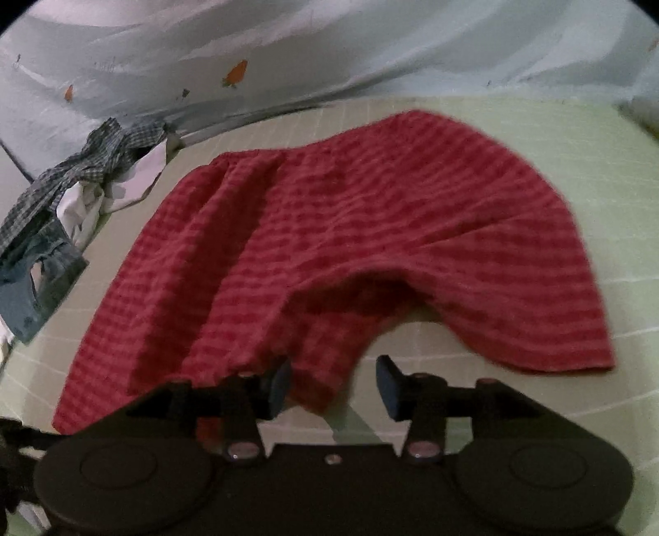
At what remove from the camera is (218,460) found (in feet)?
0.164

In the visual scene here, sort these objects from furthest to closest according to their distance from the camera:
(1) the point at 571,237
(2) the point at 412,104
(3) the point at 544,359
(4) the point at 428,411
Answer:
1. (2) the point at 412,104
2. (1) the point at 571,237
3. (3) the point at 544,359
4. (4) the point at 428,411

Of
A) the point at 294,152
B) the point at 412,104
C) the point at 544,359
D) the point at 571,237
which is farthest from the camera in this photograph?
the point at 412,104

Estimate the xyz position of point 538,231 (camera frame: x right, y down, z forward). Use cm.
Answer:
(14.9, -4.0, 18.5)

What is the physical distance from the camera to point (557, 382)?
5.29 inches

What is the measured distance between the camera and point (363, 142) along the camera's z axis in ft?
0.987

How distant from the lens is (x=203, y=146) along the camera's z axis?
19.29 inches

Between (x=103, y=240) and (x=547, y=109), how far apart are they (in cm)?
72.7

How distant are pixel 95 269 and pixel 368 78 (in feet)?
1.665

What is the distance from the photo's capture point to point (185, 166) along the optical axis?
0.446 m

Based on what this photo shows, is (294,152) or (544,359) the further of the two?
(294,152)

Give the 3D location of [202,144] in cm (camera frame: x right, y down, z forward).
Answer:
(-25.6, -27.4, 50.2)

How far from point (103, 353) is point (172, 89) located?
48.0 centimetres

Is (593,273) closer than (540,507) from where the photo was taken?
No

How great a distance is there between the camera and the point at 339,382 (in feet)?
0.548

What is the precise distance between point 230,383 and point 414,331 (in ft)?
0.400

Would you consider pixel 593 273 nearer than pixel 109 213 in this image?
Yes

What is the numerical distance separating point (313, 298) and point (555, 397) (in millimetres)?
159

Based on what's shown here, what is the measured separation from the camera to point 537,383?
13.8 centimetres

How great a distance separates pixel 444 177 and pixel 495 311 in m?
0.154

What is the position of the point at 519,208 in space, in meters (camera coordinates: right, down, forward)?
(0.147, -0.062, 0.207)

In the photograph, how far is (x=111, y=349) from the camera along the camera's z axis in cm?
21.9

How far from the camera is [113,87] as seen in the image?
38.8 centimetres
